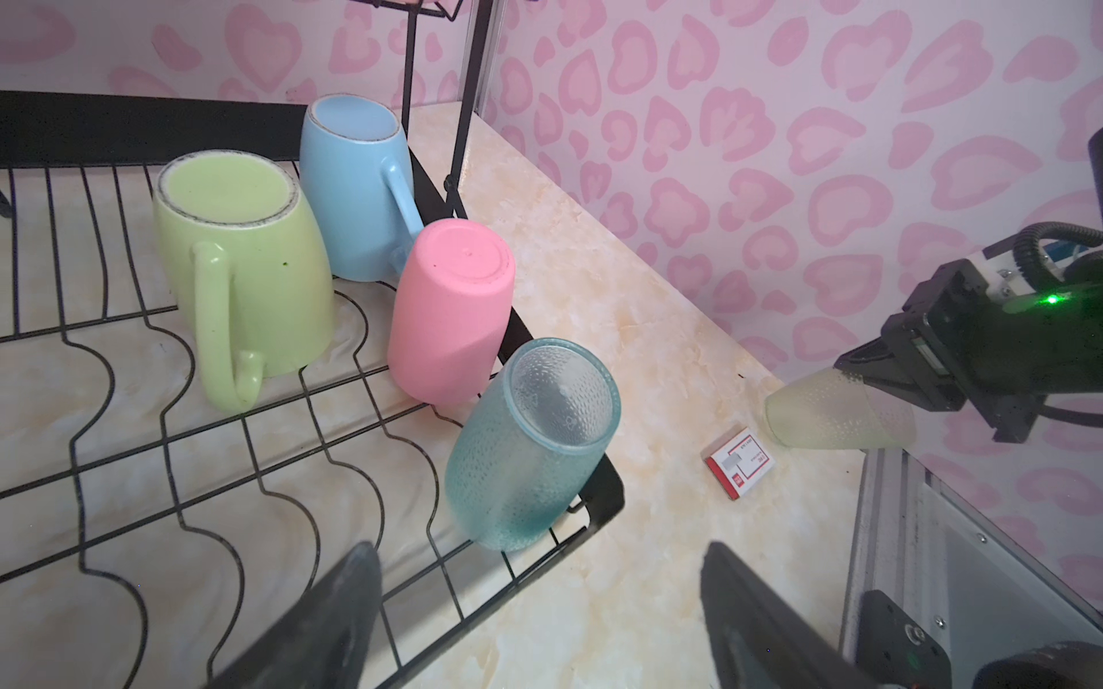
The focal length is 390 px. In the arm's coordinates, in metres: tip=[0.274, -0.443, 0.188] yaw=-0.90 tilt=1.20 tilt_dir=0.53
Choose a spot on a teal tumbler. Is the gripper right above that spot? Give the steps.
Teal tumbler: at (524, 446)
Going straight down, the gripper lands at: (444, 631)
Error right in the picture ≈ 0.010 m
Error up in the picture ≈ 0.052 m
Picture right, in the arm's axes = (cos(yaw), sin(yaw)) = (cos(-0.90), sin(-0.90)) = (0.622, -0.783)
Picture up, in the arm's axes = (-sin(yaw), cos(yaw)) = (0.783, 0.622)
Move = error right × picture right + error up × picture up = 0.010 × (0.622, -0.783) + 0.052 × (0.783, 0.622) = (0.047, 0.025) m
Target = tip + move = (0.274, -0.443) + (0.047, 0.025) = (0.321, -0.418) m
Distance to move = √(0.047² + 0.025²) = 0.053 m
Lined up (within 0.02 m)? 0.053 ≥ 0.02, so no
